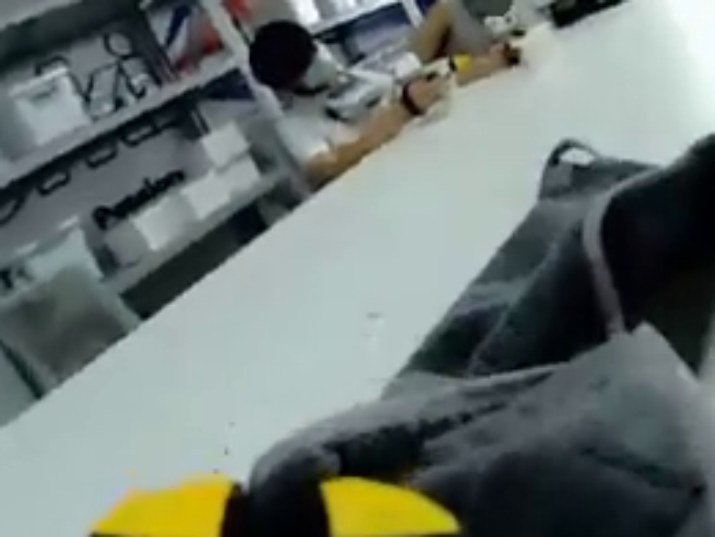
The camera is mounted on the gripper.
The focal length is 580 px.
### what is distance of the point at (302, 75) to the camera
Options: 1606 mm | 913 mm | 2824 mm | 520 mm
1606 mm

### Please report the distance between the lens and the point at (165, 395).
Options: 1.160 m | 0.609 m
0.609 m

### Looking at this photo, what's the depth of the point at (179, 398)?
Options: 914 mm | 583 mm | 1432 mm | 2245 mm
583 mm

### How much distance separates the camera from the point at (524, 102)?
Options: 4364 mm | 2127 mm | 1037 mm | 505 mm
1037 mm

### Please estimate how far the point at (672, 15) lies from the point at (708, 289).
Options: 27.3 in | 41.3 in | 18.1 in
41.3 in

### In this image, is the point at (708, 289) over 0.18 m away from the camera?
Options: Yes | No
Yes

